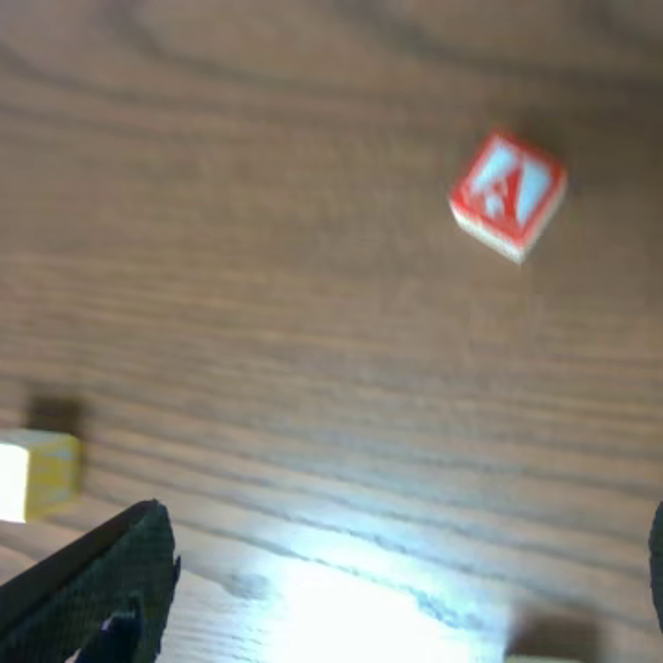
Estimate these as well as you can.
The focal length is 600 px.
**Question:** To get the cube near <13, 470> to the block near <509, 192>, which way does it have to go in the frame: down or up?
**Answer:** up

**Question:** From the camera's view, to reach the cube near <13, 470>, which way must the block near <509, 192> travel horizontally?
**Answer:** left

